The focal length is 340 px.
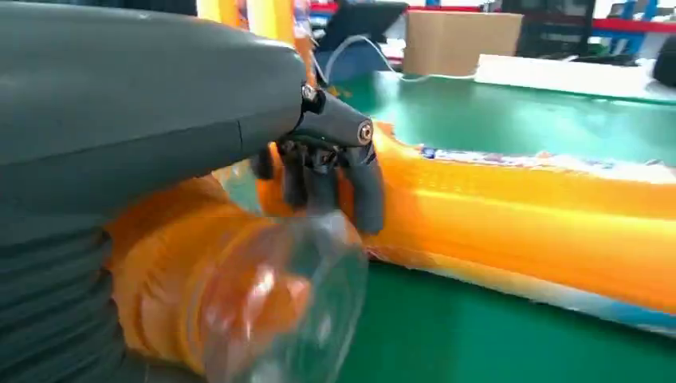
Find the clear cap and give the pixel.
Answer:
(280, 303)

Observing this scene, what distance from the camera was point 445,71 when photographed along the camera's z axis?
25.78 inches
